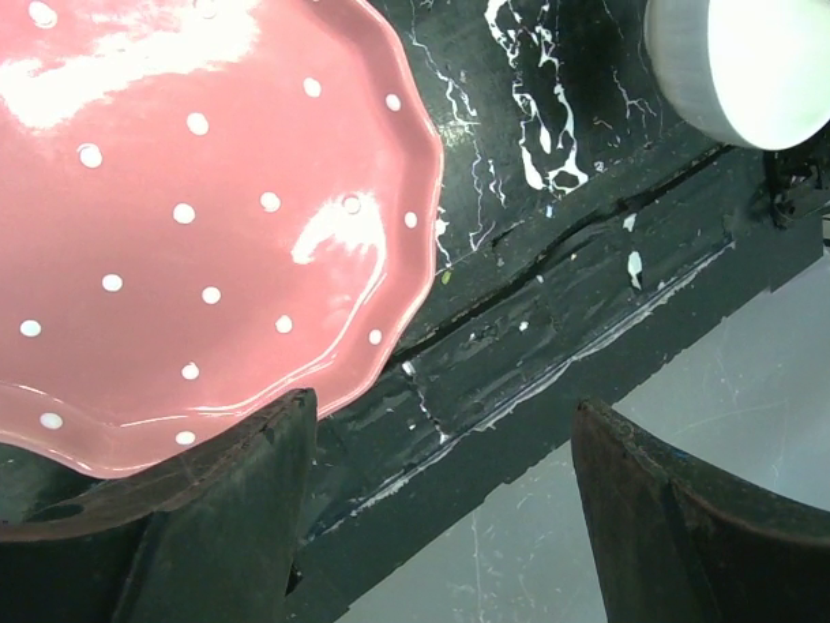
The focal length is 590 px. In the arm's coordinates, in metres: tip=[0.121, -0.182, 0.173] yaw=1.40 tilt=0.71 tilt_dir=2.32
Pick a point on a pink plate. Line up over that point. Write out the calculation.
Pink plate: at (161, 160)
Where the gripper would land: (318, 298)
Offset right in the image ≈ -0.051 m
Offset up in the image ≈ 0.055 m
Image right, in the arm's axes = (cos(yaw), sin(yaw)) = (cos(1.40), sin(1.40)) = (0.170, 0.985)
Image up, in the arm's axes = (-sin(yaw), cos(yaw)) = (-0.985, 0.170)
Move = offset right * image right + offset up * image up = -0.051 * (0.170, 0.985) + 0.055 * (-0.985, 0.170) = (-0.063, -0.041) m
Goal = tip + move = (0.121, -0.182) + (-0.063, -0.041) = (0.058, -0.223) m
Distance to move = sqrt((-0.063)^2 + (-0.041)^2) = 0.075 m
Lined up to begin with (within 0.02 m)? 0.075 >= 0.02, so no
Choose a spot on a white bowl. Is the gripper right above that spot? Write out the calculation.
White bowl: at (759, 60)
Where the gripper would land: (318, 298)
Offset right in the image ≈ 0.183 m
Offset up in the image ≈ 0.094 m
Image right, in the arm's axes = (cos(yaw), sin(yaw)) = (cos(1.40), sin(1.40)) = (0.170, 0.985)
Image up, in the arm's axes = (-sin(yaw), cos(yaw)) = (-0.985, 0.170)
Move = offset right * image right + offset up * image up = 0.183 * (0.170, 0.985) + 0.094 * (-0.985, 0.170) = (-0.061, 0.196) m
Goal = tip + move = (0.121, -0.182) + (-0.061, 0.196) = (0.060, 0.014) m
Distance to move = sqrt((-0.061)^2 + 0.196^2) = 0.205 m
Lined up (within 0.02 m)? 0.205 >= 0.02, so no
